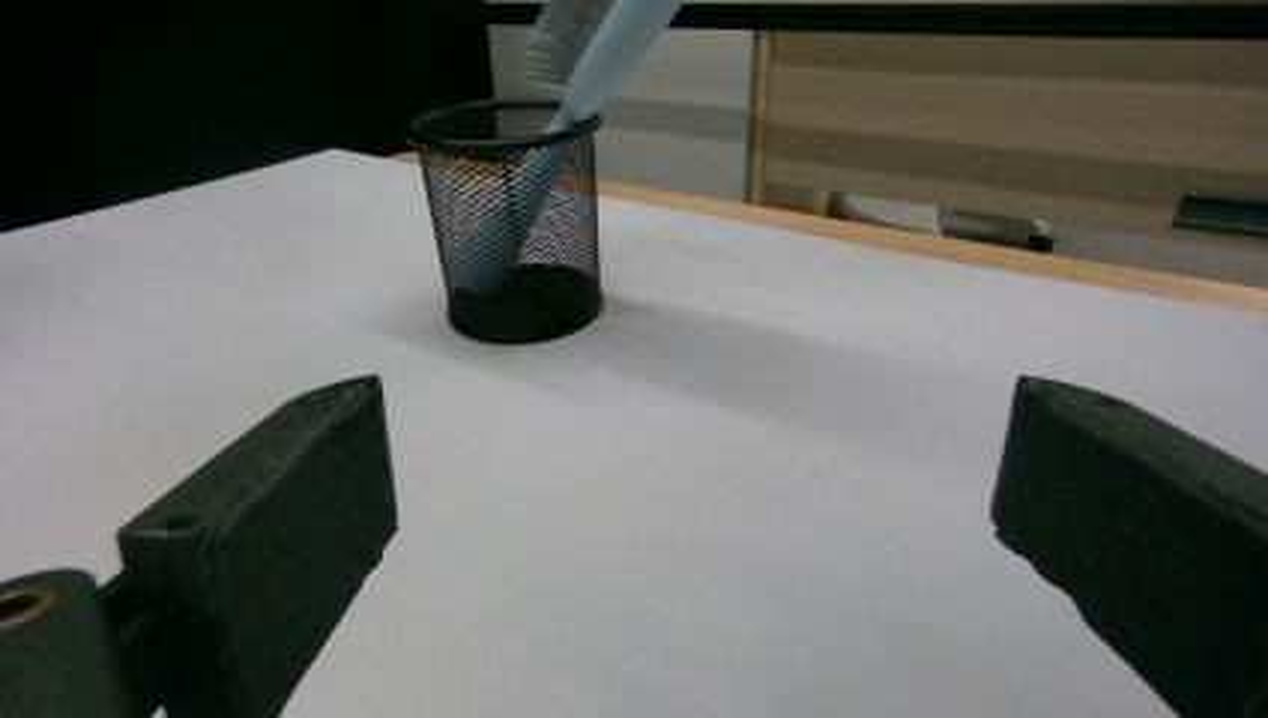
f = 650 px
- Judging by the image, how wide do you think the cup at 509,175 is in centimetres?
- roughly 7.5 centimeters
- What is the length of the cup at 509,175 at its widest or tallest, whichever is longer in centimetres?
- around 12.6 centimeters
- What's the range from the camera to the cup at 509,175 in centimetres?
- Around 27.4 centimeters.
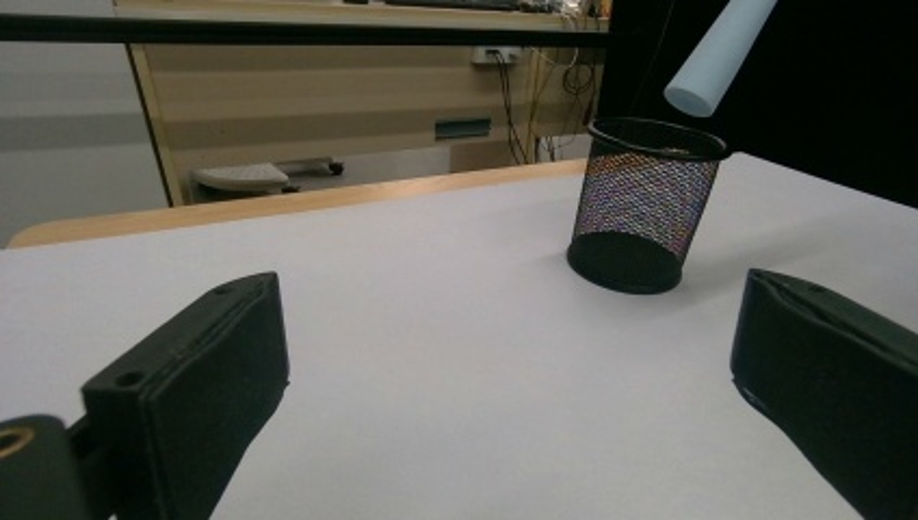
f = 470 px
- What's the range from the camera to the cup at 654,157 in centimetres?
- Around 27.3 centimeters.
